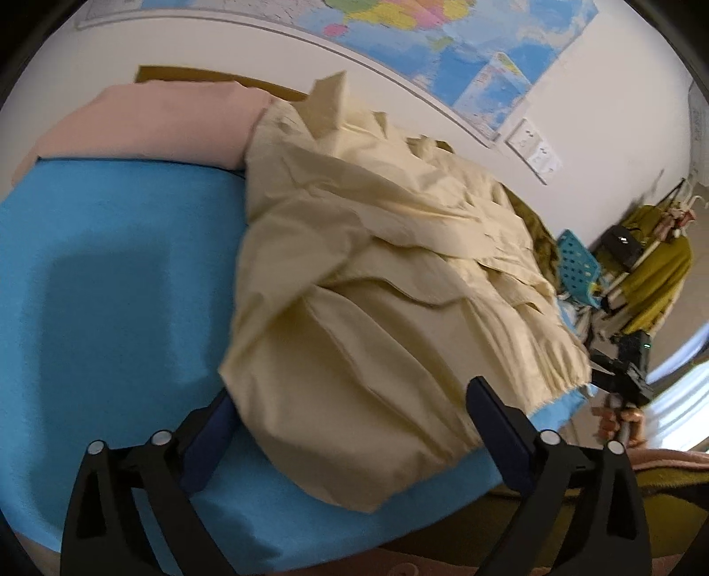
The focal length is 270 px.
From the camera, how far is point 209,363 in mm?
114

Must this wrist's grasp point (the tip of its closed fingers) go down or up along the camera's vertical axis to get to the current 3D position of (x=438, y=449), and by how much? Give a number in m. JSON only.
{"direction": "down", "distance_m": 0.030}

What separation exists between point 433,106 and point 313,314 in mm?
497

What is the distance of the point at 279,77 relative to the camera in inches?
12.11

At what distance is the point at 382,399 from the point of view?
110 mm

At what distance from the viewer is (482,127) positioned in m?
0.44

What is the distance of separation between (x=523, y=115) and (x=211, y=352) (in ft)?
2.29

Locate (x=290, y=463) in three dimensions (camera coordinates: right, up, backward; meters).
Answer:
(-0.027, -0.064, -0.095)

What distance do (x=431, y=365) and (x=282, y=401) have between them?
0.07 metres

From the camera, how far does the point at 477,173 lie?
0.43 metres

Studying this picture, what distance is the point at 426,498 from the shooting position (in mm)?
120

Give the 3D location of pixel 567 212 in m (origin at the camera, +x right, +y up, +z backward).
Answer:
(0.738, 0.328, -0.699)

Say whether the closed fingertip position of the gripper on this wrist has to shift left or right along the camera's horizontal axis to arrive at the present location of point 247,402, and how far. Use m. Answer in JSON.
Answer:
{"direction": "left", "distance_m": 0.042}

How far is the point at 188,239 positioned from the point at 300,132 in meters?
0.13

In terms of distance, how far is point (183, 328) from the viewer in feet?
0.38

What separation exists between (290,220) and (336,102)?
150 mm

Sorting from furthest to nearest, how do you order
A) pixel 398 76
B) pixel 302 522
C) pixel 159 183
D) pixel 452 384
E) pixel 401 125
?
pixel 401 125 → pixel 398 76 → pixel 159 183 → pixel 452 384 → pixel 302 522

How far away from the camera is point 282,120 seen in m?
0.18

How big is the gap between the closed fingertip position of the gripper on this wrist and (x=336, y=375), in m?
0.02

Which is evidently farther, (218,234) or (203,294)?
(218,234)

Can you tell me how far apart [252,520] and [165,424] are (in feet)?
0.18

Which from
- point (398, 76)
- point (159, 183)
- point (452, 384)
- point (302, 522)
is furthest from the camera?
point (398, 76)

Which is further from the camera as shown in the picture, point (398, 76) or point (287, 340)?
point (398, 76)

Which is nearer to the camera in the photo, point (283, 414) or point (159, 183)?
point (283, 414)

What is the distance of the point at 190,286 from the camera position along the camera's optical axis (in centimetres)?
12.9

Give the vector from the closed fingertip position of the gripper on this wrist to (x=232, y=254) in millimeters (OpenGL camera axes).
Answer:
(-76, 67, -25)

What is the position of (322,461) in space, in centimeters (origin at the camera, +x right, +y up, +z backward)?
(-1.3, -6.1, -9.5)
